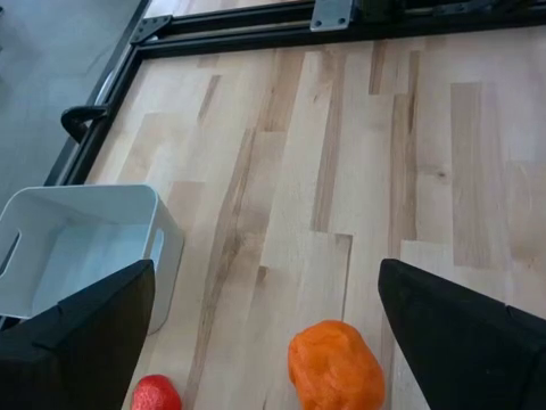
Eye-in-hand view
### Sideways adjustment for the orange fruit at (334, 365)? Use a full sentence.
The lateral shift required before the jaws line up with the orange fruit at (334, 365) is 5.9 cm to the right.

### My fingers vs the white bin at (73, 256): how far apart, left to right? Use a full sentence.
The left/right gap between the gripper fingers and the white bin at (73, 256) measures 20.9 cm to the left.

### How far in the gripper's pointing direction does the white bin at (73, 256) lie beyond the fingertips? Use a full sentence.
Looking down the gripper's axis, the fingertips are behind the white bin at (73, 256) by 30.4 cm.

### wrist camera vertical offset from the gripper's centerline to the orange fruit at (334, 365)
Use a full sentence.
On the wrist cam picture, the orange fruit at (334, 365) is away from where the fingers aim, vertically, by 13.4 cm down.

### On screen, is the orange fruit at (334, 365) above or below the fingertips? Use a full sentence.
The orange fruit at (334, 365) appears below the fingertips in the picture.

